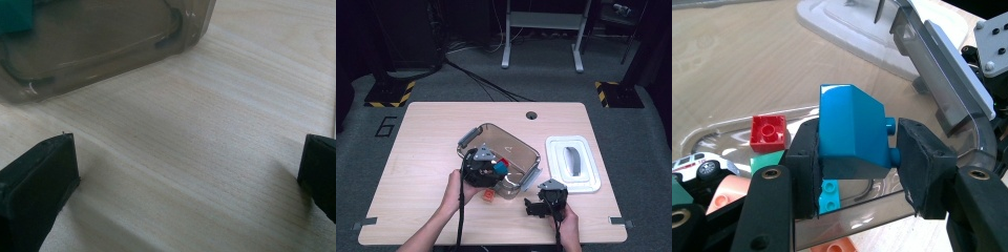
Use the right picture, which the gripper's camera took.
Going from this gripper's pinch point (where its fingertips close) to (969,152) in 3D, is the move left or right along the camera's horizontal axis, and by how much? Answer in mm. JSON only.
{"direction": "right", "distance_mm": 55}

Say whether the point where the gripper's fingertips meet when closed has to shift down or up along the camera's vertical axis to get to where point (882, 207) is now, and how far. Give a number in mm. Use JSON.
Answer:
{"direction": "down", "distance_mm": 26}

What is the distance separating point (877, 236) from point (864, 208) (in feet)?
0.435

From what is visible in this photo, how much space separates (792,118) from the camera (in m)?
0.260

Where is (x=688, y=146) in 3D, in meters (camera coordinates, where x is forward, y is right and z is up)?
(0.237, -0.158, -0.021)

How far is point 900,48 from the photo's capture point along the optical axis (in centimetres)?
17.6

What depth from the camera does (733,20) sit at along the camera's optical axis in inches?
6.80

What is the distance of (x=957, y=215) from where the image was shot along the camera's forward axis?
0.065 meters

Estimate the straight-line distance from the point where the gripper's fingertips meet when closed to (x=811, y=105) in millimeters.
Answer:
167

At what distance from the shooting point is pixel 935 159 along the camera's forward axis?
2.71 inches

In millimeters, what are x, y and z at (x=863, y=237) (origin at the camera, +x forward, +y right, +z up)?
(205, 21, -101)

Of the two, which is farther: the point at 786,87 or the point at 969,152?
the point at 786,87

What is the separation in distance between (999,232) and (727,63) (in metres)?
0.225

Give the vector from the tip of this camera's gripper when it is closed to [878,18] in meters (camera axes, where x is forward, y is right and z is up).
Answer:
(0.069, 0.021, 0.094)

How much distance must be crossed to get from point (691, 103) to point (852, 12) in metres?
0.182

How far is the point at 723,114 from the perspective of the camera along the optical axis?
0.257 meters

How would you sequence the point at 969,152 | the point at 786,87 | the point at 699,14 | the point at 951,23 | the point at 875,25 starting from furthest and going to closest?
the point at 951,23 → the point at 786,87 → the point at 875,25 → the point at 699,14 → the point at 969,152

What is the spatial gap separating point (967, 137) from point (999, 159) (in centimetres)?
8.4

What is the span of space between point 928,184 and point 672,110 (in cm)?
24.8

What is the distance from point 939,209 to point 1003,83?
14.3 cm

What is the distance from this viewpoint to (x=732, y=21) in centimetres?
17.3

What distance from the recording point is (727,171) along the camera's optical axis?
0.183 metres

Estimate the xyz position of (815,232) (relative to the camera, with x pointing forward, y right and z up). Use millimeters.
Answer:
(80, -9, -38)

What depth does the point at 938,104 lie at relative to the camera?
14.3 centimetres

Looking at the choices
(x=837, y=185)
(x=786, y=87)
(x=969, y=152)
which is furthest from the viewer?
(x=786, y=87)

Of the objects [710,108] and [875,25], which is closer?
[875,25]

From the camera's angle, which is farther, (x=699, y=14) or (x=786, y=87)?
(x=786, y=87)
